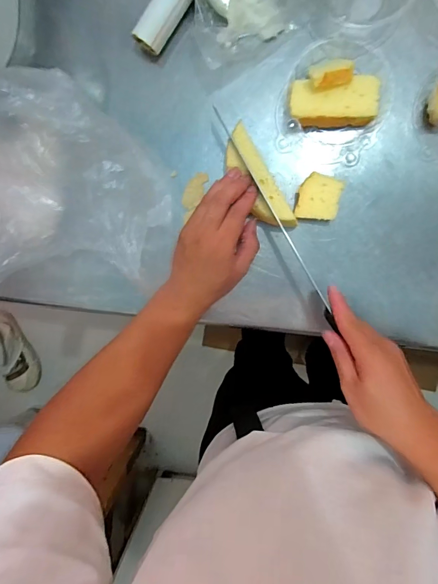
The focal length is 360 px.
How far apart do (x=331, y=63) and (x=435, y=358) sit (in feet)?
3.946

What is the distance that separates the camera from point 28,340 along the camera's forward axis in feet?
4.326

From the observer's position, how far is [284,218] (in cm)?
37.2

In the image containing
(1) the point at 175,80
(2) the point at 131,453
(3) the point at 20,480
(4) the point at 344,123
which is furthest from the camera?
(2) the point at 131,453

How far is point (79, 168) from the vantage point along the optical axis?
35.0 cm

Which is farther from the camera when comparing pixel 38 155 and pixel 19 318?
pixel 19 318

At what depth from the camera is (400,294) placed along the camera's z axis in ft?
1.361

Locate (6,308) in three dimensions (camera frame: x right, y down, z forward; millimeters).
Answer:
(-689, 49, 1257)

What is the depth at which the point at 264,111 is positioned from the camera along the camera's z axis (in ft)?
1.312

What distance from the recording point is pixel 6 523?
9.41 inches

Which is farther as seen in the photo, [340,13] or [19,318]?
[19,318]

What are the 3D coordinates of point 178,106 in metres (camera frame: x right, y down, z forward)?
(-0.046, -0.217, 0.414)

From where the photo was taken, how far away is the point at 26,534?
23.5 centimetres

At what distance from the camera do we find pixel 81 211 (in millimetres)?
377

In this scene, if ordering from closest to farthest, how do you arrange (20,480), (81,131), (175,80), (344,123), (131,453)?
1. (20,480)
2. (81,131)
3. (344,123)
4. (175,80)
5. (131,453)

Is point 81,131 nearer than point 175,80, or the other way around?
point 81,131

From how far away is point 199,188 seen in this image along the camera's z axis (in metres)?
0.419

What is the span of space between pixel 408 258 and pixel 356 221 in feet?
0.244

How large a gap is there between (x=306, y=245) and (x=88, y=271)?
0.269 metres

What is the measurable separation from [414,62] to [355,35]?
72mm

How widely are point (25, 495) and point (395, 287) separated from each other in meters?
0.394

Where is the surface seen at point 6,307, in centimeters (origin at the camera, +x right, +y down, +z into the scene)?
(-68.9, 4.6, 125.7)

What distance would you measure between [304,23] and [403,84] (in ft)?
0.418
